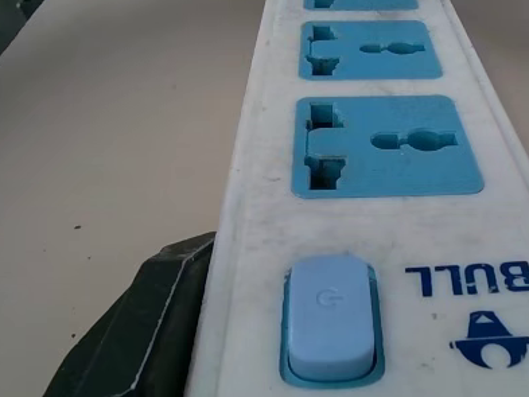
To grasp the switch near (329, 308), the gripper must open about 1 cm.
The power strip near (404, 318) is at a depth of 7 cm.
